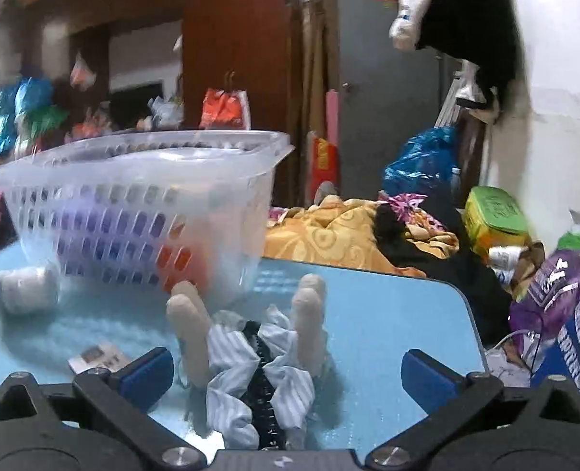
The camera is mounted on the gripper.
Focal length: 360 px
Operator: I'd like to know how much farther pixel <250, 95> is than pixel <542, 184> from where the camera is.
Robot: Close to 1.41 metres.
Operator: If you measured straight from pixel <250, 95> to pixel <314, 135> with a ruler, what would you get?
Robot: Just about 0.53 metres.
Operator: Is pixel <294, 74> nearer the camera than pixel <146, 263>, or is it the reverse?
Robot: I'd say pixel <146, 263>.
Operator: What's the range from the camera to pixel <314, 135>?
Robot: About 2.45 metres.
Operator: Does pixel <325, 220> or pixel <62, 86> sit farther from the camera?
Robot: Pixel <62, 86> is deeper.
Operator: How far would I have to move to get from pixel <62, 86> to pixel <325, 220> in a straight line?
Robot: The distance is about 2.75 metres.
